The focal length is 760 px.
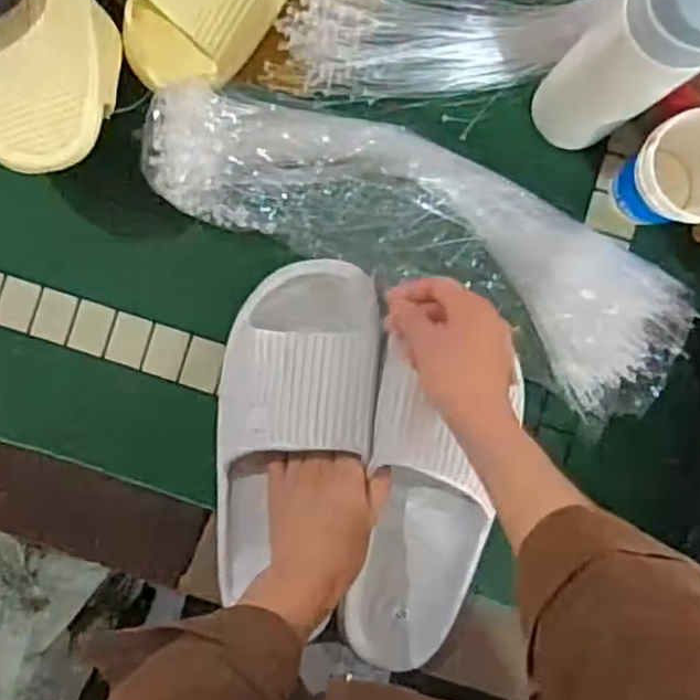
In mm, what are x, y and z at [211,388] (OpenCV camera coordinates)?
(-110, 28, 595)

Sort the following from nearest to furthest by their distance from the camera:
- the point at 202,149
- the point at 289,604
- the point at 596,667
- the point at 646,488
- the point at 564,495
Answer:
the point at 596,667, the point at 564,495, the point at 289,604, the point at 202,149, the point at 646,488

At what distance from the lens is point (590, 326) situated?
57.1 centimetres

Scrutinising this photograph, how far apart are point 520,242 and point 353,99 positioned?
0.170 m

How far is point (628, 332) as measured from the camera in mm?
571

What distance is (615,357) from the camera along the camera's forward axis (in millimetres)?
575

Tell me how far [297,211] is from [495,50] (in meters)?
0.198

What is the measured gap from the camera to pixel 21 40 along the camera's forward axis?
515 mm

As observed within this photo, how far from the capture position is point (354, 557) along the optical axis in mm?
515

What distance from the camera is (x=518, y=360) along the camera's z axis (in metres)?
0.593

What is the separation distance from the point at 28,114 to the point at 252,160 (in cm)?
15.7

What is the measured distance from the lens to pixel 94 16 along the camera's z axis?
513 millimetres

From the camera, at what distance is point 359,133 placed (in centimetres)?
56.1

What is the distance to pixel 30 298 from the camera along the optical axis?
58.8 centimetres

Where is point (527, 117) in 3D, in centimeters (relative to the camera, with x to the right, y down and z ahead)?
(13.7, -18.3, 59.2)

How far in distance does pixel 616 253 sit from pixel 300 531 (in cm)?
30.3

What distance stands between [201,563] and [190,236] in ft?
0.833

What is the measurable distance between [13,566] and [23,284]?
0.881 feet

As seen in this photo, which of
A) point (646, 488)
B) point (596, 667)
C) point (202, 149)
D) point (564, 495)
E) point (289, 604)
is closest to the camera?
point (596, 667)

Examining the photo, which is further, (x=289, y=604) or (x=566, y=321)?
(x=566, y=321)

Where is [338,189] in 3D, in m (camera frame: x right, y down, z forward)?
(-0.010, -0.124, 0.574)

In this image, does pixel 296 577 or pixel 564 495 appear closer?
pixel 564 495
